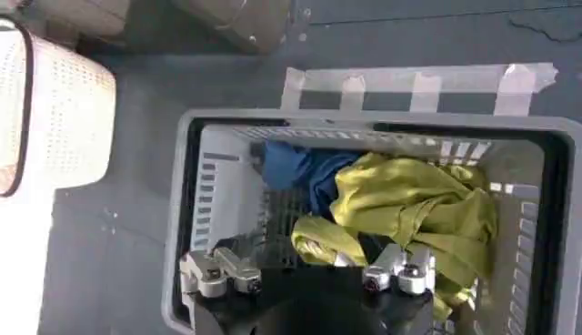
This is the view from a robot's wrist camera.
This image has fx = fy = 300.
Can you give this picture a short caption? Crumpled cloths in a grey basket
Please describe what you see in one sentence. Looking down past my gripper, I see a grey slotted basket holding blue and yellow-green cloth on a dark surface, with pale tape strips above it and part of a white perforated container to the left.
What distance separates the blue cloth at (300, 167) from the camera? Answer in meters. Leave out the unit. 0.520
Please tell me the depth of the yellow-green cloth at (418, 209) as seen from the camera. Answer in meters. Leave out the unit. 0.413
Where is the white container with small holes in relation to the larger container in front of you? It is to the left of the larger grey basket.
